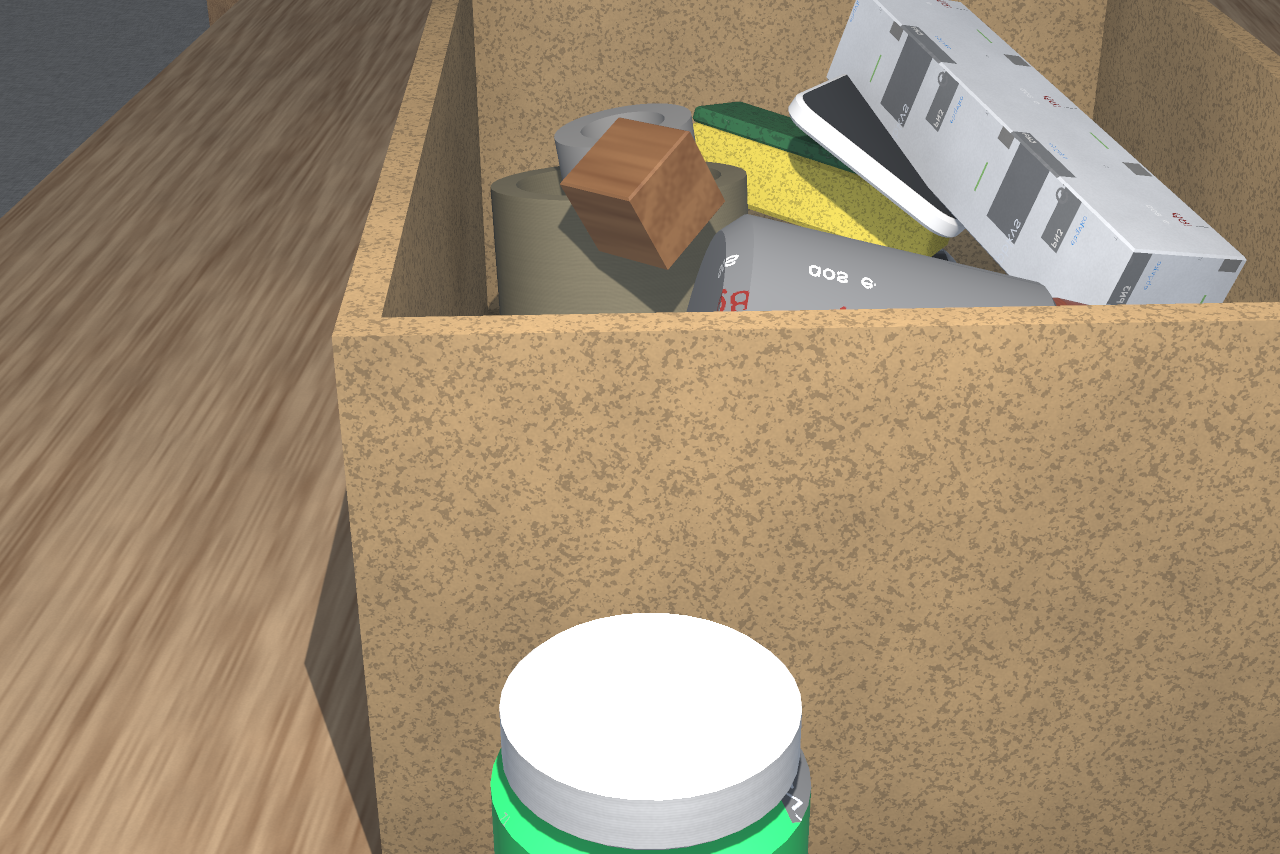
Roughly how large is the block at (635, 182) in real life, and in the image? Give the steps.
Actual span ≈ 4.4 cm
Edges: (594, 146), (695, 236)
Apparent span = √((695 − 594)² + (236 − 146)²) = 135 px
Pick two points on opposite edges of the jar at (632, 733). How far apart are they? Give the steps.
Actual span ≈ 5.4 cm
Edges: (501, 733), (800, 733)
Apparent span = 800 − 501 = 299 px
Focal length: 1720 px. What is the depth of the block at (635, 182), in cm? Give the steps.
Depth = focal length × actual span ÷ apparent span = 1720 × 4.4 ÷ 135 = 56.1 cm
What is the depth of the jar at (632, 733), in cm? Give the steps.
Depth = focal length × actual span ÷ apparent span = 1720 × 5.4 ÷ 299 = 31.1 cm
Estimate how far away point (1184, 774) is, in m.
0.463
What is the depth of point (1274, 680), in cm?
45.0
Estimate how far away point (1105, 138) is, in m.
0.595
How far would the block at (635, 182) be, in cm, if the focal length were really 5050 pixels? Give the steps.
Depth = focal length × actual span ÷ apparent span = 5050 × 4.4 ÷ 135 = 164.6 cm
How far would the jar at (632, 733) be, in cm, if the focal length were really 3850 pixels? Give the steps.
Depth = focal length × actual span ÷ apparent span = 3850 × 5.4 ÷ 299 = 69.5 cm
